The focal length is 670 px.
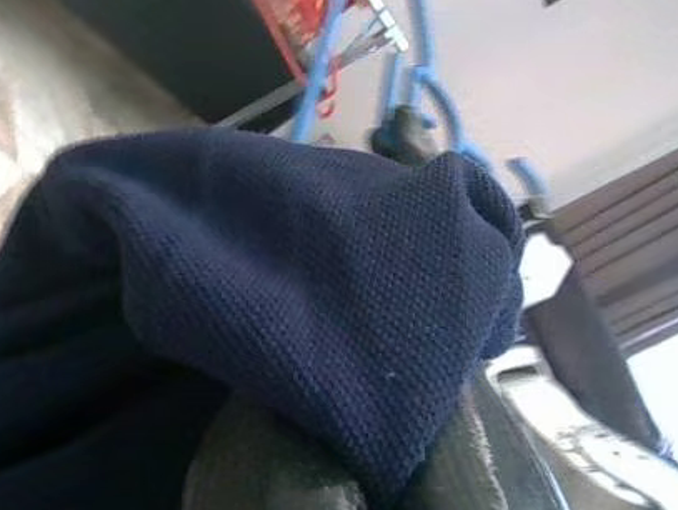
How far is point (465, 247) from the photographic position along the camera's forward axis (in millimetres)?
71

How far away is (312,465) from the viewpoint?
0.061 m

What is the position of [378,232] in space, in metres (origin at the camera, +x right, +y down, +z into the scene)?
(0.004, -0.002, 0.072)

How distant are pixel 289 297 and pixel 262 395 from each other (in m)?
0.011

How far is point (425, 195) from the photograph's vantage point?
2.98 inches

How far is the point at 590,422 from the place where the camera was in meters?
0.343

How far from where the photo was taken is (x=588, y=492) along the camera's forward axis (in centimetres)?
30.7

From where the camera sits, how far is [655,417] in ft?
1.223

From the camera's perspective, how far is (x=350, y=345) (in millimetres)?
61

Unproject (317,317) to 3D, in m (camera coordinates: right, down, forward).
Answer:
(-0.002, 0.006, 0.065)

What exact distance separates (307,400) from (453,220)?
26 millimetres

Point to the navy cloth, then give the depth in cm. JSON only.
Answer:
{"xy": [257, 275], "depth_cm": 7.1}

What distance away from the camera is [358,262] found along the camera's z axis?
69 millimetres

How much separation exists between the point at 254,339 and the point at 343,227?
0.017m
